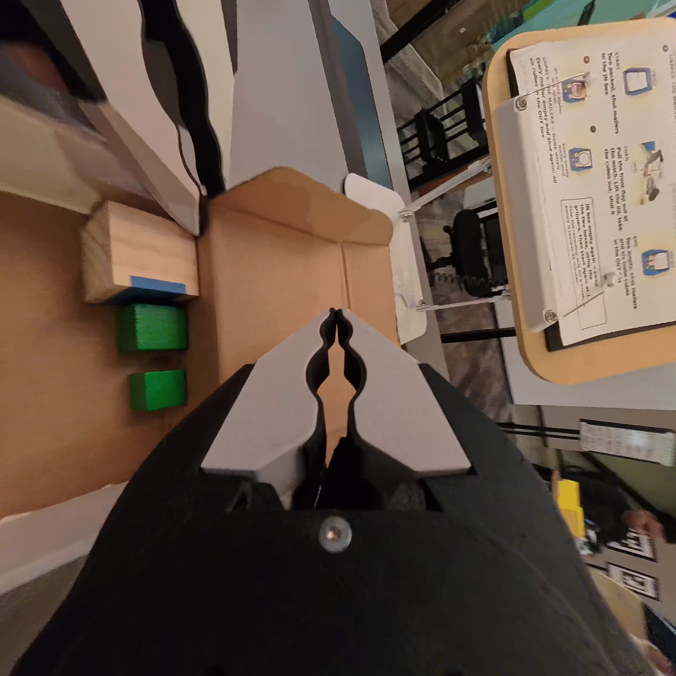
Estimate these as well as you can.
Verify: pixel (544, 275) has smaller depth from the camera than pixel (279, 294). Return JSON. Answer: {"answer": false}
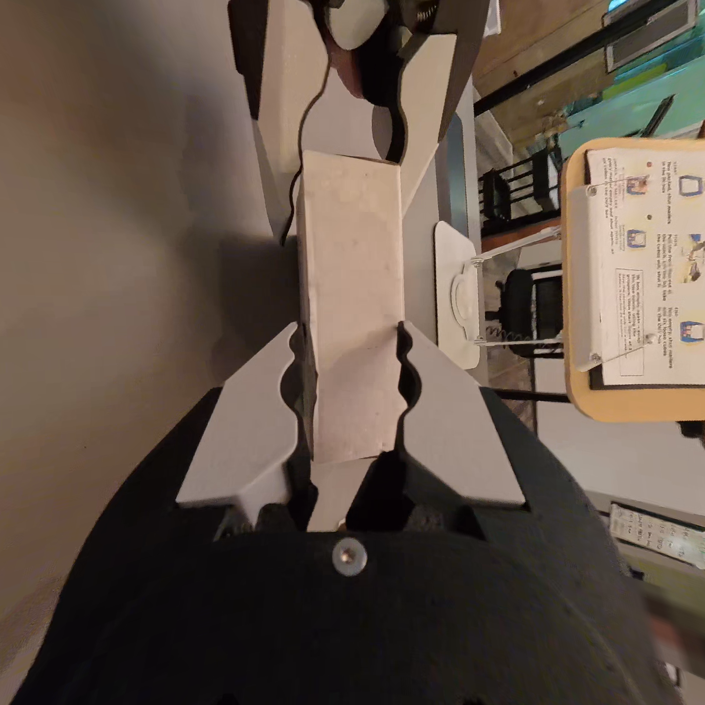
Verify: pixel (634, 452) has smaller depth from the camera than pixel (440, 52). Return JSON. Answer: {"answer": false}
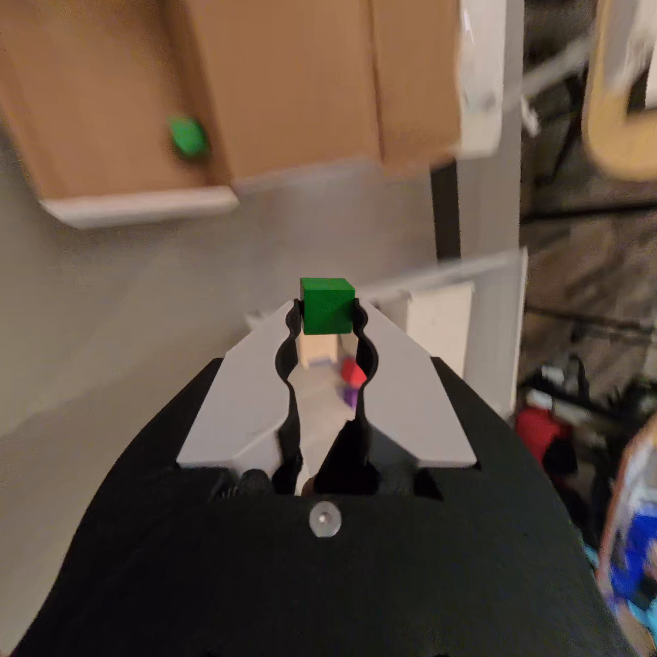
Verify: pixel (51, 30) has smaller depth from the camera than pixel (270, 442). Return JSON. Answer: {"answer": false}
